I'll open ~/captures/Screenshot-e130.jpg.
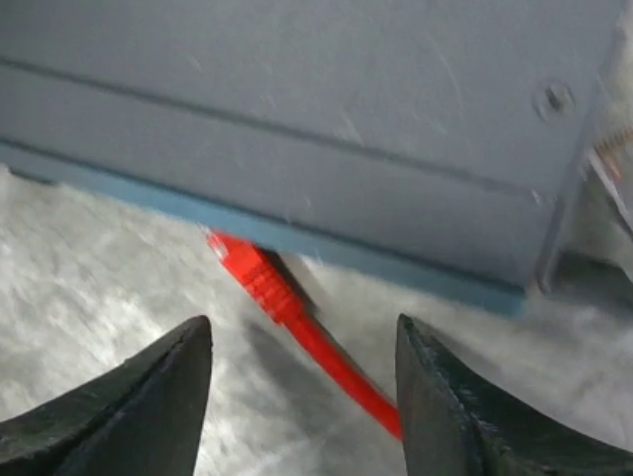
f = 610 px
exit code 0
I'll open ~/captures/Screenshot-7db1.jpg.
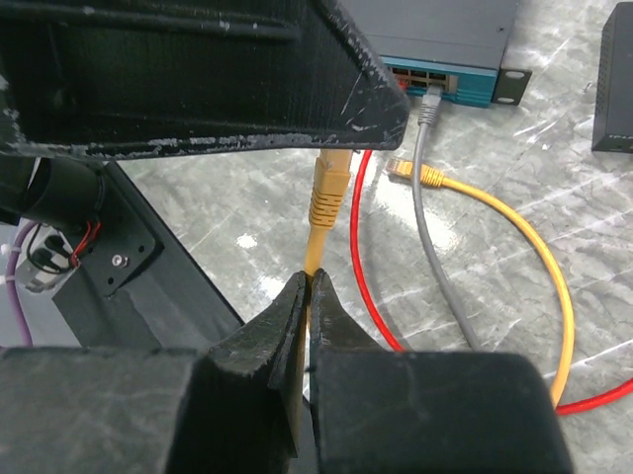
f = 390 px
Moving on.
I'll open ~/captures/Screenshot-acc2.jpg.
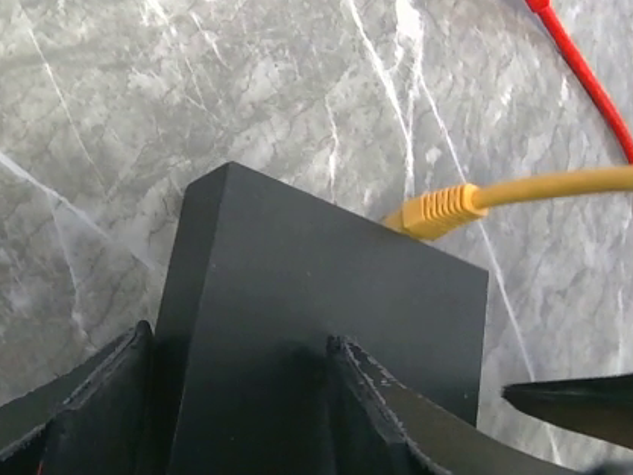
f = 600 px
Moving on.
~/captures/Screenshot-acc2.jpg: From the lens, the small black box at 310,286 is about 15.1cm away.
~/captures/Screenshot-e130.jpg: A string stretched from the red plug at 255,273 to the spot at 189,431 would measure 4.4cm.
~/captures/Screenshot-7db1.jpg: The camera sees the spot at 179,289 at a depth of 33.2cm.
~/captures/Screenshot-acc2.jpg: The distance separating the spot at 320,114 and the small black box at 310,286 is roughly 7.2cm.
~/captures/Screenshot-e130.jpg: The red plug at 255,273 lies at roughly 15.2cm from the camera.
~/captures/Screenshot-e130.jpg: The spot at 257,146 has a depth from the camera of 10.8cm.
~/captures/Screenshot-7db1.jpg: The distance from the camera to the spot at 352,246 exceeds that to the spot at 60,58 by 20.4cm.
